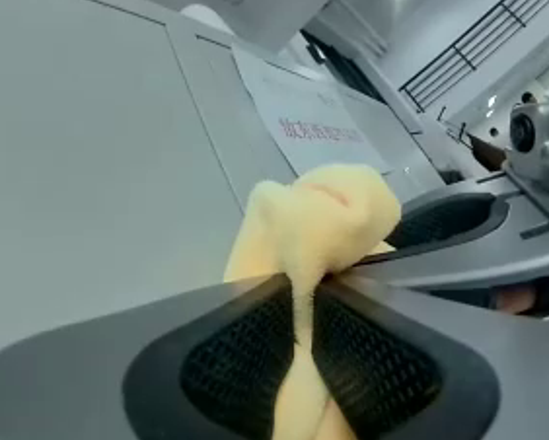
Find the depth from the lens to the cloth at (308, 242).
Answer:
10.5 centimeters.
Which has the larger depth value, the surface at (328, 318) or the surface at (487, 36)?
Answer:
The surface at (487, 36).
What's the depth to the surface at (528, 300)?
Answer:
8.8 centimeters.
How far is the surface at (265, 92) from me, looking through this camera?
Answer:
24.1 centimeters.
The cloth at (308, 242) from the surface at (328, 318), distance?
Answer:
2.8 centimeters.
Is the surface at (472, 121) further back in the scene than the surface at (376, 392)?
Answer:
Yes.
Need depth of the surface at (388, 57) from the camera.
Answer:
509.7 centimeters.
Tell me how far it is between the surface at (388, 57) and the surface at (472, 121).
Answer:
237.4 centimeters.
